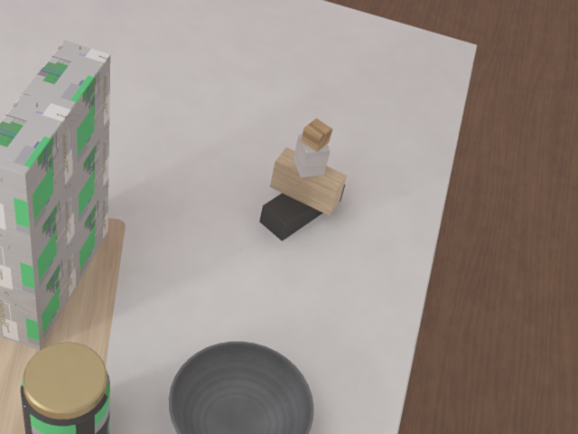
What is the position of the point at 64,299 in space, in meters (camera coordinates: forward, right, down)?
(1.039, -0.259, 0.095)

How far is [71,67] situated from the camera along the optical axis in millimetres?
901

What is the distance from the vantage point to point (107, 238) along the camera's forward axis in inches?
44.41

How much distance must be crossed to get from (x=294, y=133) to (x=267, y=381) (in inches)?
16.87

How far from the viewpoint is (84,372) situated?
0.85 m

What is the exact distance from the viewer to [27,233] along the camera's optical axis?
2.817 feet

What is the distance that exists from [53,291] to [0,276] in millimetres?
78

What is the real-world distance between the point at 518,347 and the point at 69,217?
1594 millimetres

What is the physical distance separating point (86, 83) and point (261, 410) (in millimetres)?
399

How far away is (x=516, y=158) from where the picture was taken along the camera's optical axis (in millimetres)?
2764

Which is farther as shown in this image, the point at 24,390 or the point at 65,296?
the point at 65,296

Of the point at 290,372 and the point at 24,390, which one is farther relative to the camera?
the point at 290,372

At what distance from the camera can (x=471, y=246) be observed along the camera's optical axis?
2494 millimetres

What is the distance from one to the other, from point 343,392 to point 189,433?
18.9cm

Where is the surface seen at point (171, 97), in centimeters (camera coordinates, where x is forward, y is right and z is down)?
(131.9, -17.2, -17.5)

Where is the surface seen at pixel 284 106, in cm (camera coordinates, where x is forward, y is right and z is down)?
(134.6, -0.6, -16.5)

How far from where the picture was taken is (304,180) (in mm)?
1146

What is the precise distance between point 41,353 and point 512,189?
6.676ft

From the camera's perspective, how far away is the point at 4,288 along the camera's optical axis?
93.8 cm

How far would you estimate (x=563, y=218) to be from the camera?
8.609 ft
